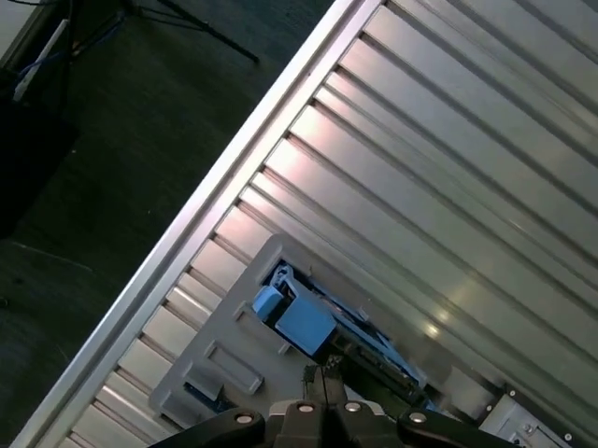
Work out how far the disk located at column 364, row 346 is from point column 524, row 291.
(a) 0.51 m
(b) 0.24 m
(b) 0.24 m
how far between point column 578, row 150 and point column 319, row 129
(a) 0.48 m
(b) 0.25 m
(b) 0.25 m
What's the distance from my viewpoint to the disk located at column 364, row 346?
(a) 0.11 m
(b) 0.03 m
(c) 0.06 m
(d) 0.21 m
(d) 0.21 m
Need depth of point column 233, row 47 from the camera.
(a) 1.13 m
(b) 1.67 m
(a) 1.13 m
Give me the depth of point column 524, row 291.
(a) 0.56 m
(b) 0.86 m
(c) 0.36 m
(c) 0.36 m
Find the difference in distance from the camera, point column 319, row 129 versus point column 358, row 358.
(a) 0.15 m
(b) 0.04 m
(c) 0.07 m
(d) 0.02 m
(a) 0.15 m
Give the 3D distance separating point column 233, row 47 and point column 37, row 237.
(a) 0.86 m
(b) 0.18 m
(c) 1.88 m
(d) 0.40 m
(a) 0.86 m
